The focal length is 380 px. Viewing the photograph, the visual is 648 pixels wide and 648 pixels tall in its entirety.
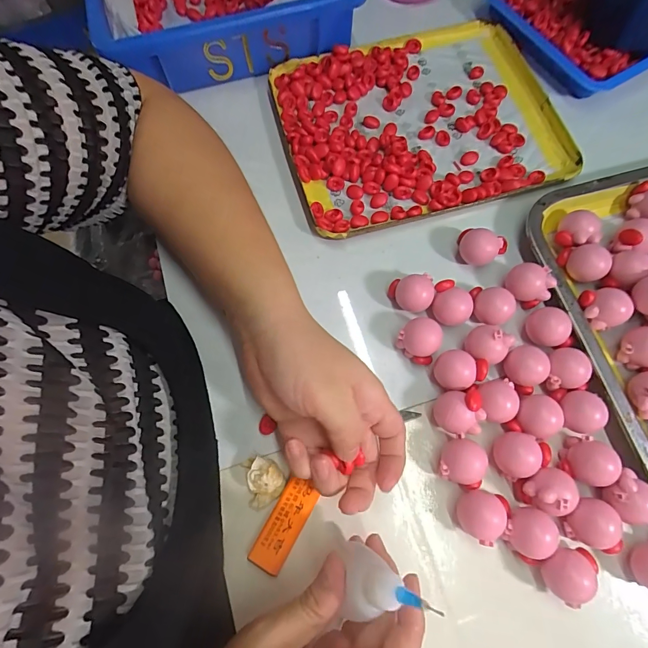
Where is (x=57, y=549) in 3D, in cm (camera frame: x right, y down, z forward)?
(-12.4, 10.5, 17.7)

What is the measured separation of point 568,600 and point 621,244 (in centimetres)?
25.5

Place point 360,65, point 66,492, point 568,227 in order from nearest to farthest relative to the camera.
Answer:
point 66,492 < point 568,227 < point 360,65

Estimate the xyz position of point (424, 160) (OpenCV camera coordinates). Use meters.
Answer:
(0.089, -0.145, 0.337)

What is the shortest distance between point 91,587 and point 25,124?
0.24 meters

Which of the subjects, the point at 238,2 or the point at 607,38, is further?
the point at 238,2

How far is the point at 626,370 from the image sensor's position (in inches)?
11.27

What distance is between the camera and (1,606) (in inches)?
5.95

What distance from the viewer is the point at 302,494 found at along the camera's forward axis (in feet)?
0.84

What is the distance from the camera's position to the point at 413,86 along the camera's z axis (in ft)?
1.22

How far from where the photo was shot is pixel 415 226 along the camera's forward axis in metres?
0.33

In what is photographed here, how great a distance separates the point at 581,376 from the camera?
269mm

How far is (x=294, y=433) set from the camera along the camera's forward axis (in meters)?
0.24

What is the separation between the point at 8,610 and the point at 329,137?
366 mm

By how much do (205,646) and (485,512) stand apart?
0.642 feet

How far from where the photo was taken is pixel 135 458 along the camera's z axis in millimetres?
204

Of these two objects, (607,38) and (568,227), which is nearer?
(568,227)

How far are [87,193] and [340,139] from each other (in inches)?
8.30

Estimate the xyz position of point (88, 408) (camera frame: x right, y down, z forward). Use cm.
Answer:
(-12.0, 4.3, 19.3)

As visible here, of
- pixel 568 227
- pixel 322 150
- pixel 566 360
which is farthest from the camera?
pixel 322 150

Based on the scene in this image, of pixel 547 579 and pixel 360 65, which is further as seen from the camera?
pixel 360 65

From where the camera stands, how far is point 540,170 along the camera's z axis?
0.33m

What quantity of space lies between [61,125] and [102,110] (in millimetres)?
32
